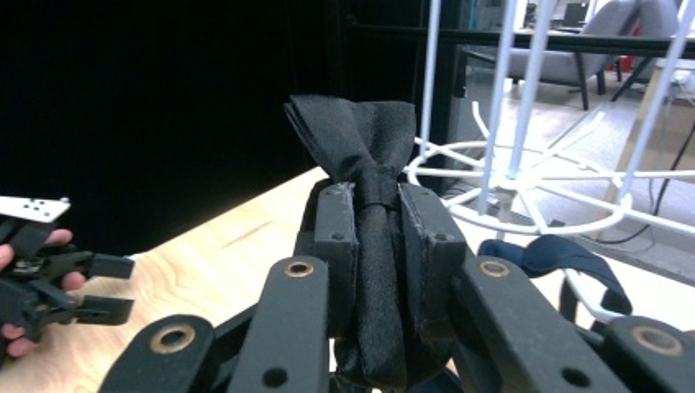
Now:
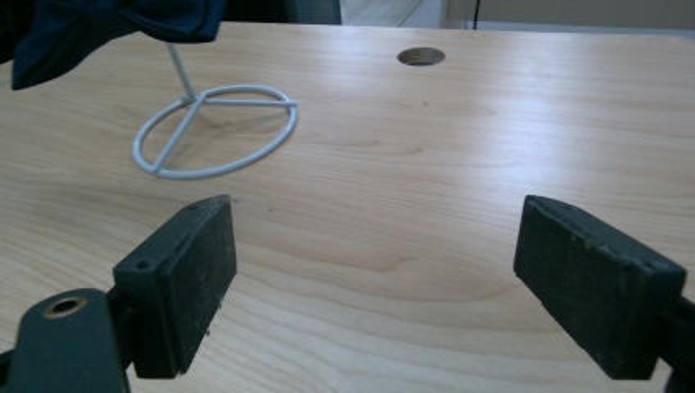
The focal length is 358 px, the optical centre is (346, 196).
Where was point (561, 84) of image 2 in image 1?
out of view
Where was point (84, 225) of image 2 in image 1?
out of view
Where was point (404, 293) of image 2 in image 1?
out of view
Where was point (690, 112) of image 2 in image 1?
out of view
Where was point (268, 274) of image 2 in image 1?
out of view
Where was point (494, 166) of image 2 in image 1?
out of view
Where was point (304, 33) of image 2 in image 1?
hidden
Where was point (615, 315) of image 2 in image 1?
on the gripper
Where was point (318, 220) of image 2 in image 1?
out of view
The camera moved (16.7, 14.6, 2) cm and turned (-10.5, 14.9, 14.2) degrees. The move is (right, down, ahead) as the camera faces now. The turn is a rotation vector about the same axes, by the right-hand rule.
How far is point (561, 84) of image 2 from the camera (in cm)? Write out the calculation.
Same point in image 1: out of view, so can't triangulate
Depth: about 30.2 cm
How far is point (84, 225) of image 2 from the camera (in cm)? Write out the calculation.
Same point in image 1: out of view, so can't triangulate
Depth: about 23.1 cm
